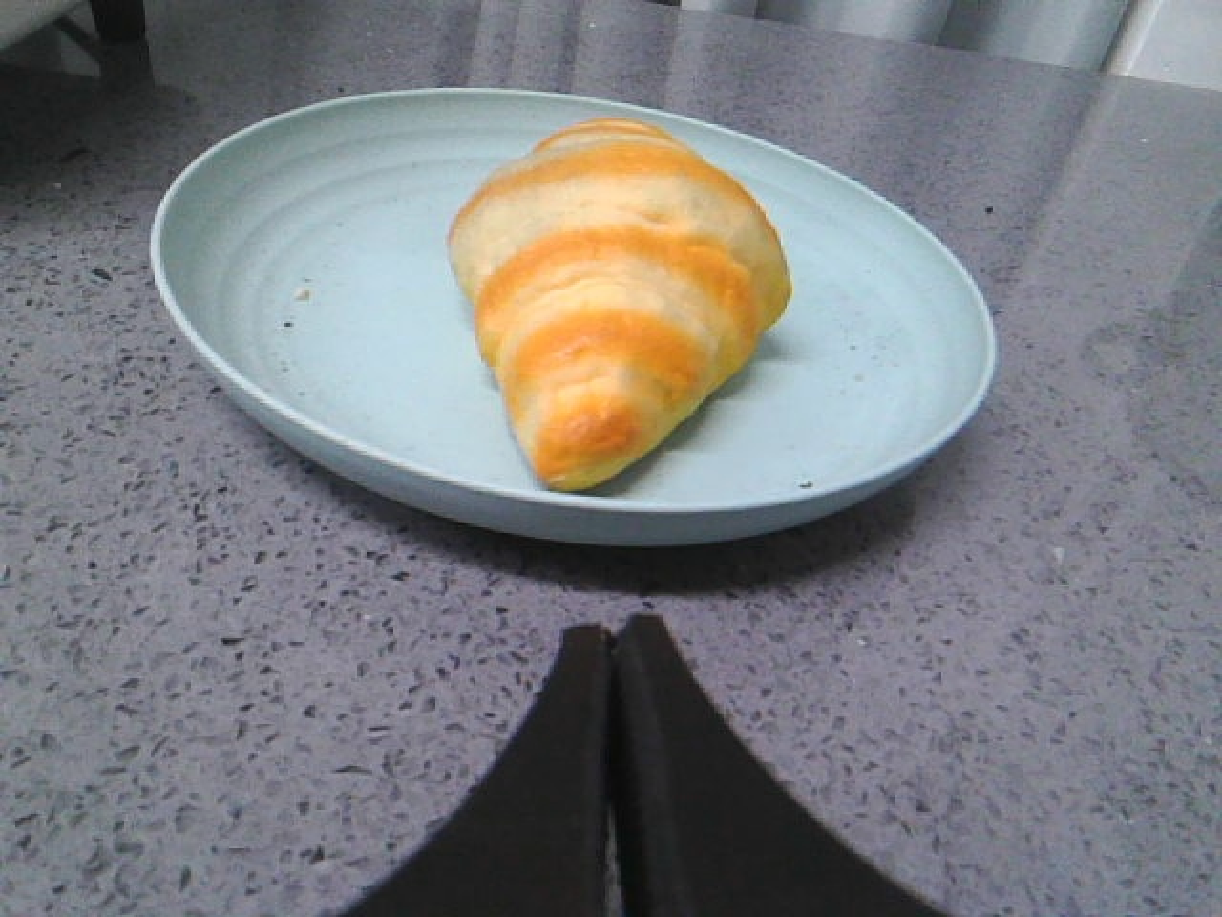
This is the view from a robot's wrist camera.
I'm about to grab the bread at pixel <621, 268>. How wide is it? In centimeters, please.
8 centimeters wide.
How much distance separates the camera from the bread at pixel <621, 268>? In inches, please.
The depth is 8 inches.
